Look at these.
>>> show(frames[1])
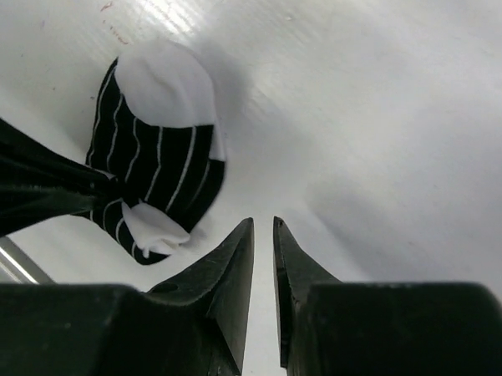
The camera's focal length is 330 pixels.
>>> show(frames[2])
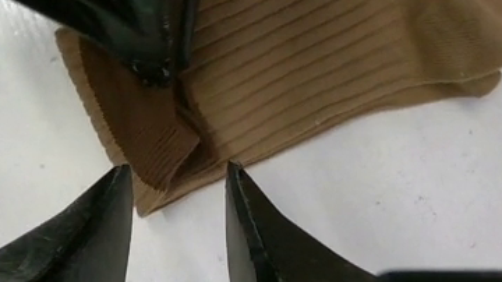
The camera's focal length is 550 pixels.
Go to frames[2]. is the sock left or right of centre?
Right.
